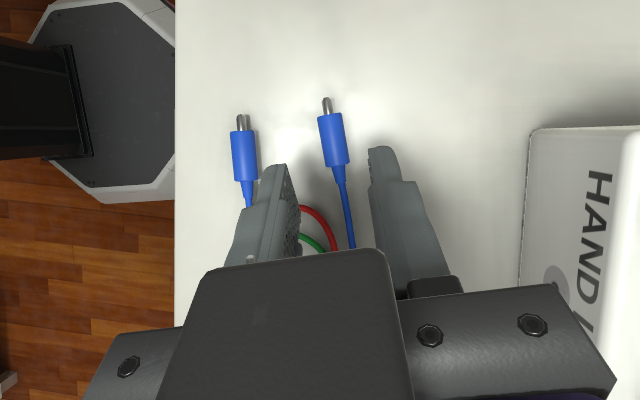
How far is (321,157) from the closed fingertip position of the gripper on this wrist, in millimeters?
50

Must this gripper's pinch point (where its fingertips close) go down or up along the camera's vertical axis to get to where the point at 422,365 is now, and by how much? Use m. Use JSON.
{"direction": "down", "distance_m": 0.037}

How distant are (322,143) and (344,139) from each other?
0.040 feet

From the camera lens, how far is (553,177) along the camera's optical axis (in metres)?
0.17

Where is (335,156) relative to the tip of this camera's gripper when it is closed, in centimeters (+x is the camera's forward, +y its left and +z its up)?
(3.2, -0.3, 1.5)

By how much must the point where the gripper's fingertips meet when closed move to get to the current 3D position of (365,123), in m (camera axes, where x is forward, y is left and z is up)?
(0.041, -0.020, 0.035)

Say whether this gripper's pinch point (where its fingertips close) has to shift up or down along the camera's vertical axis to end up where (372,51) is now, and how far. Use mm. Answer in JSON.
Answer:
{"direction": "up", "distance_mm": 72}

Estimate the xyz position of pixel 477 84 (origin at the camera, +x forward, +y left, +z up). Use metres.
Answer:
(0.189, -0.084, 0.062)

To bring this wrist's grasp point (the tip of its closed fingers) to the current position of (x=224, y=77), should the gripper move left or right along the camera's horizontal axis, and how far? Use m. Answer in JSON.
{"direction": "left", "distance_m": 0.060}

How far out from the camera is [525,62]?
185 millimetres

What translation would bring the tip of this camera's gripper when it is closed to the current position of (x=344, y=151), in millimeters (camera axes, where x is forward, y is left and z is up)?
(33, -8, 18)

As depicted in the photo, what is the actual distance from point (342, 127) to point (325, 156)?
0.02 metres

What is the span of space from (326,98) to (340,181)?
0.05m

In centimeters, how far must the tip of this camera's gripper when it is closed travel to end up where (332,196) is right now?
5.1

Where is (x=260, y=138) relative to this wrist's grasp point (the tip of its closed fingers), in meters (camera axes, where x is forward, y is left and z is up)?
(0.048, 0.040, 0.028)

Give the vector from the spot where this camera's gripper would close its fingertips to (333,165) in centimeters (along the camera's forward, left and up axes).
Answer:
(3.4, -0.2, 1.1)

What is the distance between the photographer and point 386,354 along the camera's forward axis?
0.04 meters

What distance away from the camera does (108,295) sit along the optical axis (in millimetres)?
1188

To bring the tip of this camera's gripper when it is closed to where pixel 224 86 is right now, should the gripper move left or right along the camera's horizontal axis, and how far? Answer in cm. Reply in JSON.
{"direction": "left", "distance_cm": 6.0}

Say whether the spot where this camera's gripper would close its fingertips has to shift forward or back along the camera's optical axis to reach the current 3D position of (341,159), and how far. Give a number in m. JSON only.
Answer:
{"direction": "forward", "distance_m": 0.033}
